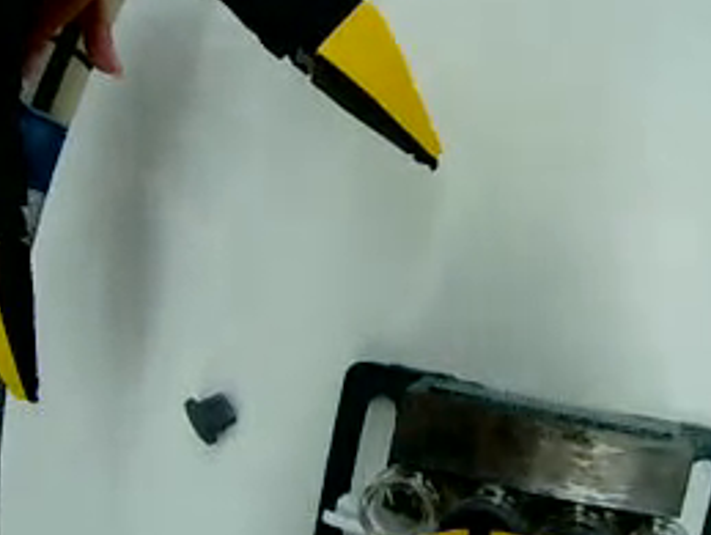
What's the distance from my viewpoint to the spot at pixel (182, 179)? Reply in plain English. Seen from the camera, the spot at pixel (182, 179) lies at a depth of 241 mm.
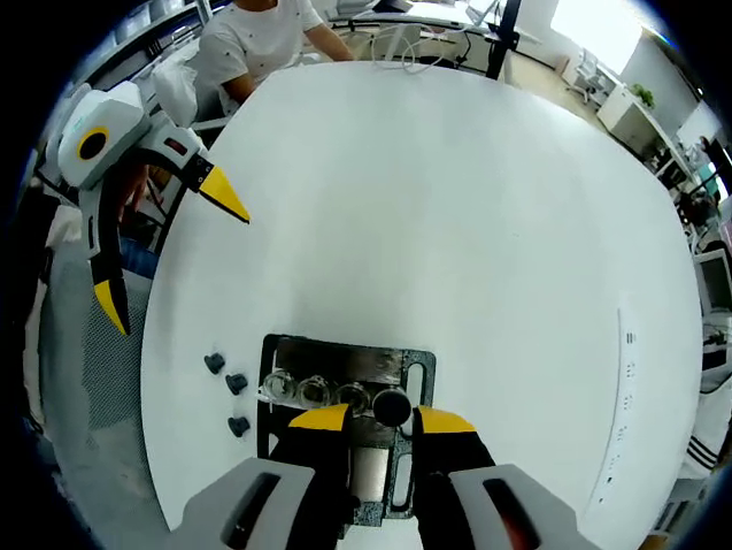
What's the distance from my viewpoint to the spot at pixel (460, 219)? Reply in plain English. Seen from the camera, the spot at pixel (460, 219) lies at a depth of 212 mm.
